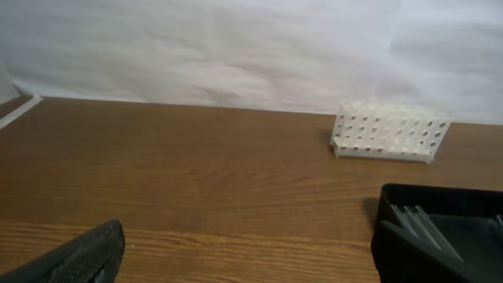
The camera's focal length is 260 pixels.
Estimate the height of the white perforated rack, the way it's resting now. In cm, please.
9.1
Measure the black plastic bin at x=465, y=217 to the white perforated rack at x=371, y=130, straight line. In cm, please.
17.6
